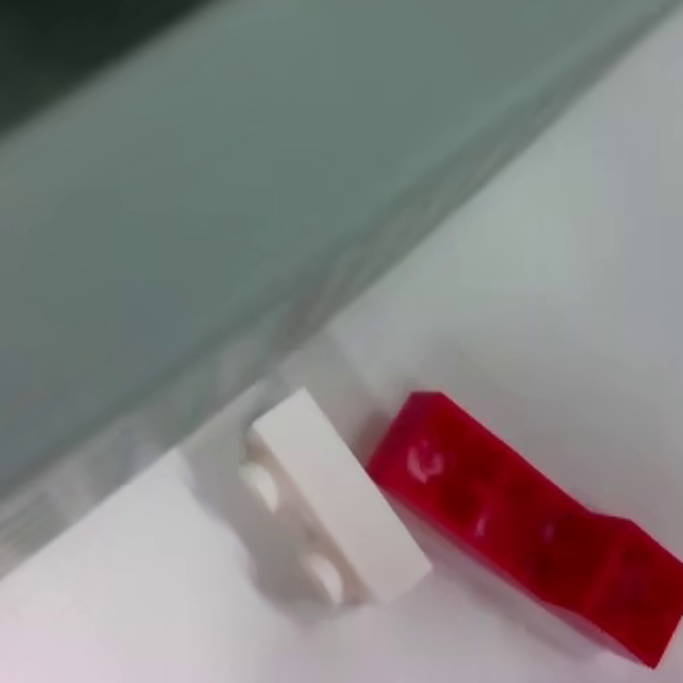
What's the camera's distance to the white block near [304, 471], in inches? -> 7.1
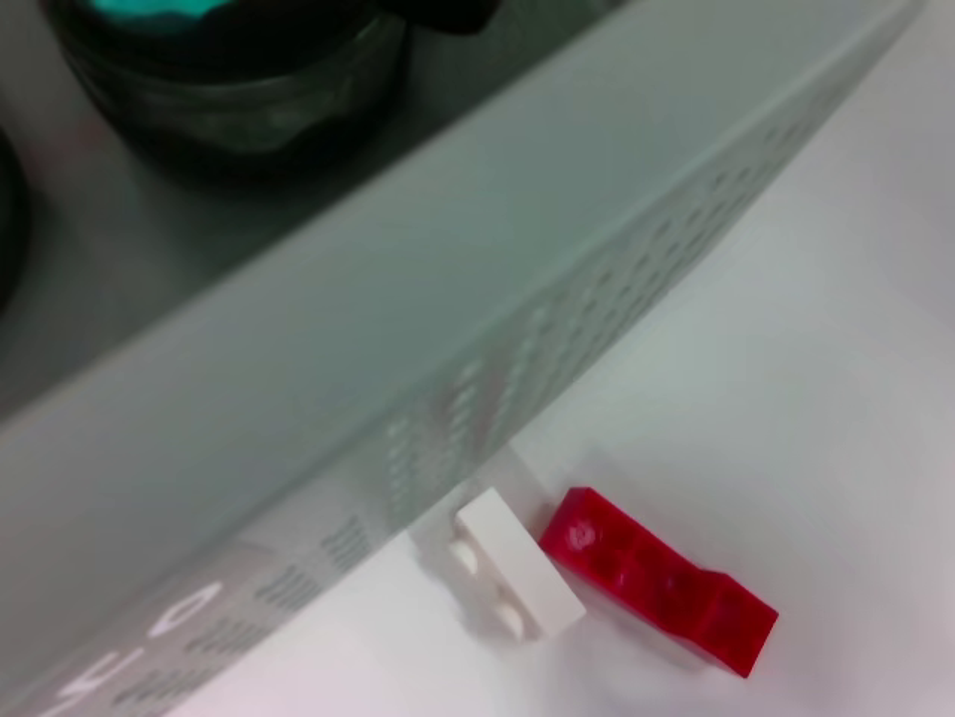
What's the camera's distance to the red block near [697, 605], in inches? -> 7.3
